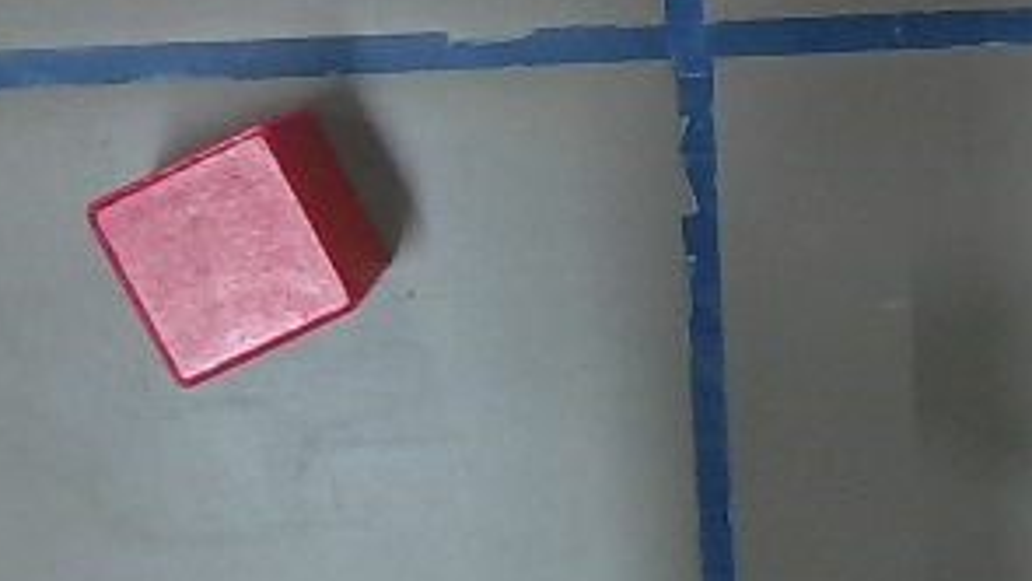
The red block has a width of 0.059 metres.
